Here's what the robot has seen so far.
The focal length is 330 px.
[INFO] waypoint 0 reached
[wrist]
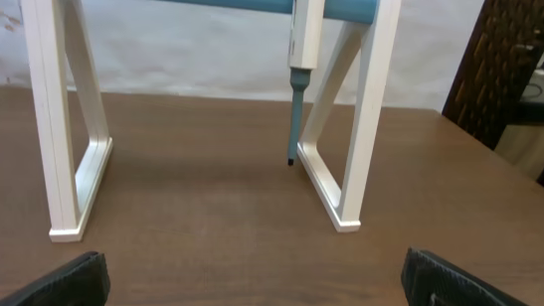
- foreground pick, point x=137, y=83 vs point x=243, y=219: Point x=243, y=219
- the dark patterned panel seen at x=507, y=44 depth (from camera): 28 inches
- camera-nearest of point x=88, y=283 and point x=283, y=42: Point x=88, y=283
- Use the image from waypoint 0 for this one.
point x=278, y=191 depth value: 16 inches
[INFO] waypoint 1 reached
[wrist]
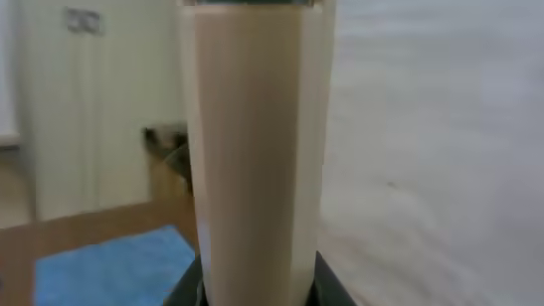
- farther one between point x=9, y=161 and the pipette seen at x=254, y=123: Point x=9, y=161
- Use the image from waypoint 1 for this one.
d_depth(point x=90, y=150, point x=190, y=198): 20 inches
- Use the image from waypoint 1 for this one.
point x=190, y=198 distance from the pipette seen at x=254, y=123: 40 inches
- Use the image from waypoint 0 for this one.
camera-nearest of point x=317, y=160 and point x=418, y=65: Point x=317, y=160
